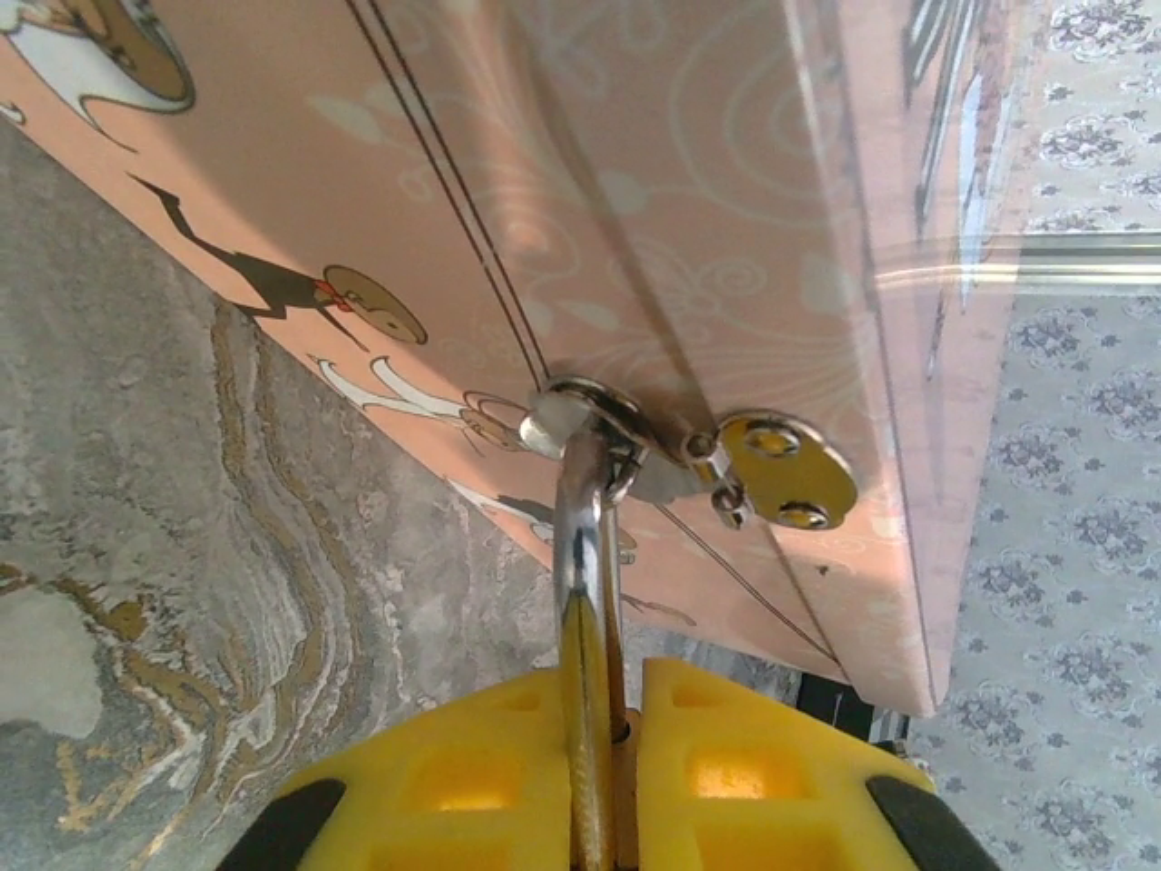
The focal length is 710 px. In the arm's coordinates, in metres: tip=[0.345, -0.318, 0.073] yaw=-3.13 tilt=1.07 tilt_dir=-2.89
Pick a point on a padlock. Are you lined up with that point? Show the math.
Padlock: at (585, 527)
Spot straight below the gripper: (326, 610)
Error right in the picture ≈ -0.018 m (measured in the arm's xy plane; from this camera angle, the point appears right of the landing spot)
Error up in the picture ≈ 0.032 m
Picture right, in the arm's axes = (cos(yaw), sin(yaw)) = (cos(-3.13), sin(-3.13)) = (-1.000, -0.012)
Picture up, in the arm's axes = (-sin(yaw), cos(yaw)) = (0.012, -1.000)
Move = error right · picture right + error up · picture up = -0.018 · (-1.000, -0.012) + 0.032 · (0.012, -1.000) = (0.018, -0.032) m
New position = tip + move = (0.345, -0.318) + (0.018, -0.032) = (0.363, -0.350) m
Distance to move = √(0.018² + (-0.032)²) = 0.037 m
Lined up (within 0.02 m)? 0.037 ≥ 0.02, so no
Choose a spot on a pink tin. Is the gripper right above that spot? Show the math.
Pink tin: at (726, 218)
Spot straight below the gripper: (326, 610)
Error right in the picture ≈ -0.024 m (measured in the arm's xy plane; from this camera angle, the point appears right of the landing spot)
Error up in the picture ≈ 0.059 m
Picture right, in the arm's axes = (cos(yaw), sin(yaw)) = (cos(-3.13), sin(-3.13)) = (-1.000, -0.012)
Picture up, in the arm's axes = (-sin(yaw), cos(yaw)) = (0.012, -1.000)
Move = error right · picture right + error up · picture up = -0.024 · (-1.000, -0.012) + 0.059 · (0.012, -1.000) = (0.025, -0.059) m
New position = tip + move = (0.345, -0.318) + (0.025, -0.059) = (0.370, -0.377) m
Distance to move = √(0.025² + (-0.059)²) = 0.064 m
Lined up (within 0.02 m)? 0.064 ≥ 0.02, so no
